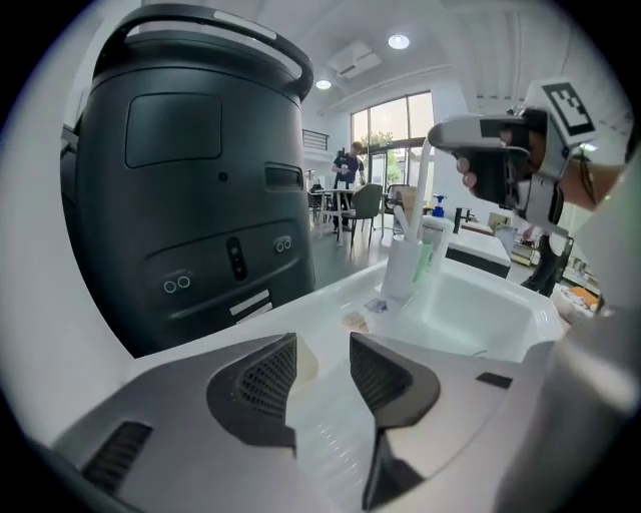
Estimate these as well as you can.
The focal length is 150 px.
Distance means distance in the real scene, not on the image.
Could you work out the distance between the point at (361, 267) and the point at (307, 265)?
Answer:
127.8 centimeters
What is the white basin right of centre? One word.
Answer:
Sink
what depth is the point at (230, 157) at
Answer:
21.3 centimeters
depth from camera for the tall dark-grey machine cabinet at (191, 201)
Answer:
18.7 centimeters
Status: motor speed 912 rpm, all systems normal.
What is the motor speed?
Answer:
The motor speed is 912 rpm.
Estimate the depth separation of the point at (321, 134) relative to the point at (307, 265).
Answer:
456.8 centimeters
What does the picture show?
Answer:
A gripper's jaws point toward a white sink beside a large dark machine, with a hand holding another gripper device on the right and a room with tables and chairs behind.
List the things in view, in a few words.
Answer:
Gripper jaws, dark machine, sink, cup, handheld device, chairs, tables, windows, people
